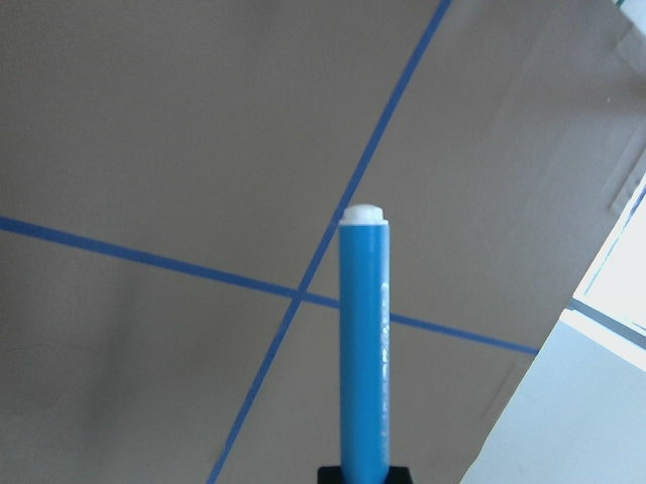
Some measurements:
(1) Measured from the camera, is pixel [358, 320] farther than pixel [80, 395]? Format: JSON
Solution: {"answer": false}
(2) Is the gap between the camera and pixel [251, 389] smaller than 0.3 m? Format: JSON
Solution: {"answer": false}
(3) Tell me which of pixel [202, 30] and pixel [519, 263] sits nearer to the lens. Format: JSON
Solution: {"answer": "pixel [202, 30]"}
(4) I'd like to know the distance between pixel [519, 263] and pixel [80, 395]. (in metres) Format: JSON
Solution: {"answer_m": 0.491}
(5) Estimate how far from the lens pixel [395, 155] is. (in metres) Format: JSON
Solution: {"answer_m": 0.437}
